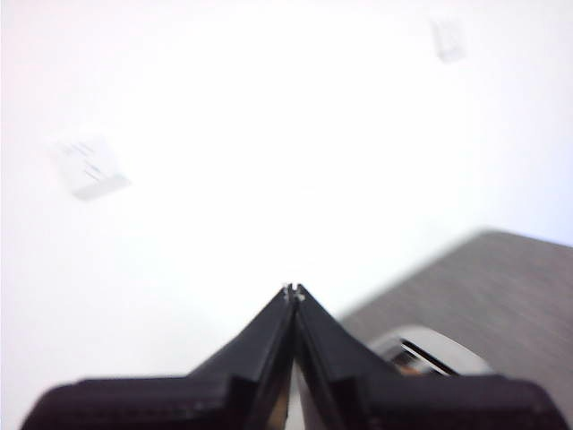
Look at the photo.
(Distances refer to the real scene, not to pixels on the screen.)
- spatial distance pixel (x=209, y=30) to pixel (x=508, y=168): 83.0 centimeters.
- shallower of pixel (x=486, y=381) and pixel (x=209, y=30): Pixel (x=486, y=381).
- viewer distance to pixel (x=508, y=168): 108.3 centimeters.
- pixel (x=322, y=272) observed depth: 92.3 centimeters.
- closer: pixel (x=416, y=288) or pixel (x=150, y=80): Pixel (x=150, y=80).
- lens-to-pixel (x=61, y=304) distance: 69.7 centimeters.
